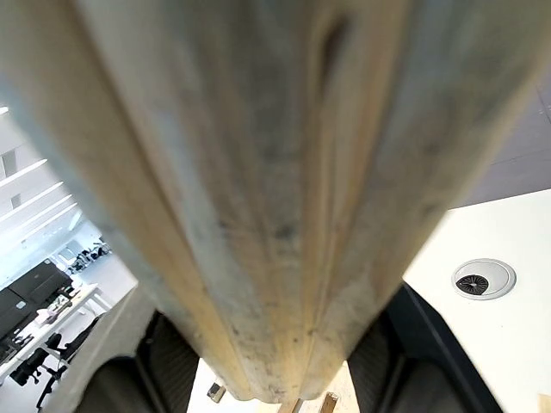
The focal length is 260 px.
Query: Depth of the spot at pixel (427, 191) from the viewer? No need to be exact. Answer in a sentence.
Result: By my estimate, the spot at pixel (427, 191) is 45 millimeters from the camera.
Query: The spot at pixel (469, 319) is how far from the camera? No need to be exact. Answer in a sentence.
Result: The picture puts the spot at pixel (469, 319) at a depth of 274 millimeters.
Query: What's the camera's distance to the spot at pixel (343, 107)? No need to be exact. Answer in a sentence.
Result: In camera coordinates, the spot at pixel (343, 107) has a depth of 38 millimeters.
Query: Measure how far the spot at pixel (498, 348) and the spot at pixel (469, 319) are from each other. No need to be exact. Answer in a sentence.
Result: The distance of the spot at pixel (498, 348) from the spot at pixel (469, 319) is about 37 millimeters.
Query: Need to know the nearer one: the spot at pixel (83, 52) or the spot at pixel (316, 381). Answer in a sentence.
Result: Looking at the spot at pixel (83, 52) and the spot at pixel (316, 381), the camera sits closer to the spot at pixel (83, 52).
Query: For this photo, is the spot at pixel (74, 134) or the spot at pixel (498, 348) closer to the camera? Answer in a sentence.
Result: Between the spot at pixel (498, 348) and the spot at pixel (74, 134), the nearer to the camera turns out to be the spot at pixel (74, 134).
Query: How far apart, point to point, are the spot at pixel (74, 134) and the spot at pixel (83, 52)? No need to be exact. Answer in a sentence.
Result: distance from the spot at pixel (74, 134) to the spot at pixel (83, 52) is roughly 11 millimeters
